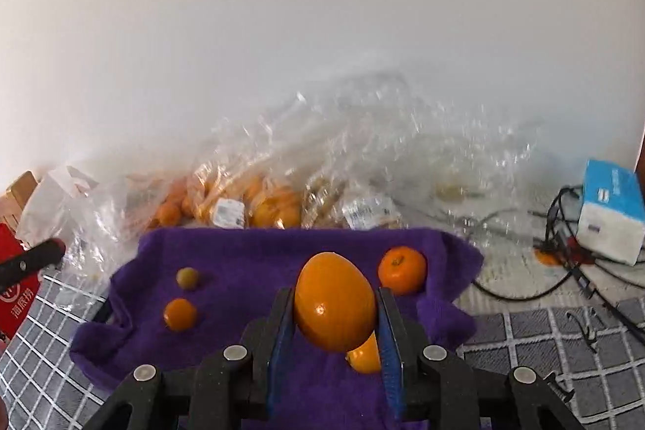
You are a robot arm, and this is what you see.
> How much is the width of the orange at x=335, y=315, in inches? A rough figure will do.
1 inch
> How far are the purple towel at x=332, y=426 and the orange at x=335, y=315 from each other, in inches? A rough figure will do.
5 inches
